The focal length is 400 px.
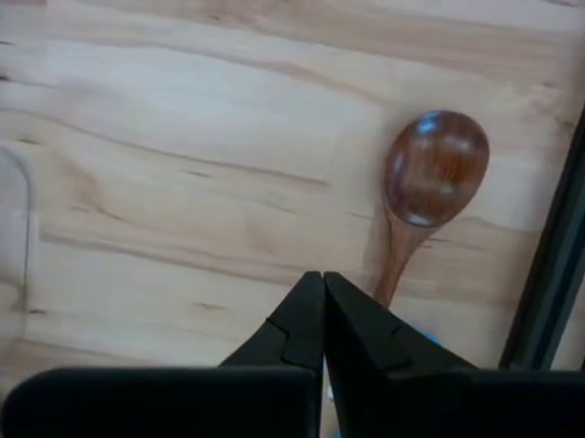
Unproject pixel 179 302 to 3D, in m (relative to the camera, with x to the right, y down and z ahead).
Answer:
(-0.077, 0.057, 0.269)

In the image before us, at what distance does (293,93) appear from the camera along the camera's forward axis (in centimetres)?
23.9

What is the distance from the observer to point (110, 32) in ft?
0.768

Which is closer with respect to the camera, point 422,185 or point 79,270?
point 422,185

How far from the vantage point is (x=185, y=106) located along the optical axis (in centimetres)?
24.2

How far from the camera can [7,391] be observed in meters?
0.286

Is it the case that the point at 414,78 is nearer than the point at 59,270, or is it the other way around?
the point at 414,78

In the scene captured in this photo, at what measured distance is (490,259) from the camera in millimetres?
257

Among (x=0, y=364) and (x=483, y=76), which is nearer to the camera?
(x=483, y=76)

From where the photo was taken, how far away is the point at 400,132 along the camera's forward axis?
0.241 metres

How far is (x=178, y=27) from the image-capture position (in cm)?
23.3

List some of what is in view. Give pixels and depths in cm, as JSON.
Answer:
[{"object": "brown wooden spoon", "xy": [430, 170], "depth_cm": 22.5}]

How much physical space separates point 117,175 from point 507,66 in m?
0.247

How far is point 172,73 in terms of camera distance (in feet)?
0.782

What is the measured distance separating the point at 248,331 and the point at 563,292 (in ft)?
0.669

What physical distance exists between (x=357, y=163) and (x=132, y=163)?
143mm

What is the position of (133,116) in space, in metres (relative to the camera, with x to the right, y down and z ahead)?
(-0.099, -0.064, 0.244)

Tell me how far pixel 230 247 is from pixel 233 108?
0.291ft
